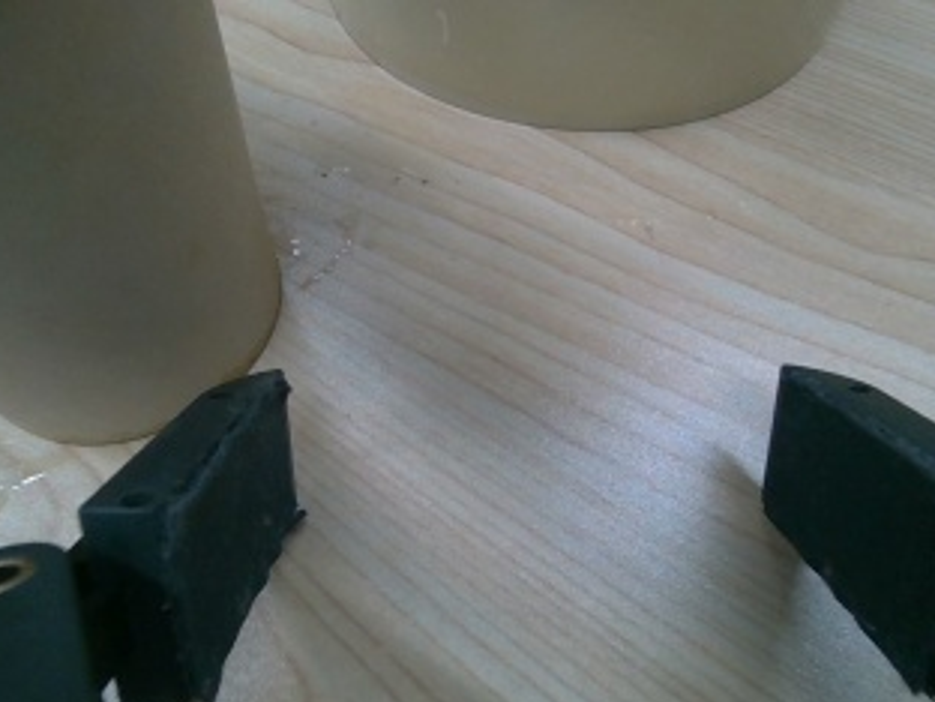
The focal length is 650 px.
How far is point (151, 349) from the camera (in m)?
0.09
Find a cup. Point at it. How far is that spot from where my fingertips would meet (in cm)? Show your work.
Where the fingertips would meet: pixel (526, 397), depth ≈ 11.2 cm
Cup: pixel (552, 64), depth ≈ 13.4 cm
Forward = object depth - fingertip depth = 13.4 - 11.2 = 2.2 cm
Right of the fingertips ≈ 0.7 cm
Down from the fingertips ≈ -6.7 cm
Straight-line distance = sqrt(forward^2 + right^2 + down^2) = sqrt(2.2^2 + 0.7^2 + (-6.7)^2) = 7.1 cm
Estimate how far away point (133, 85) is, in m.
0.06
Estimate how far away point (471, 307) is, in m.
0.12
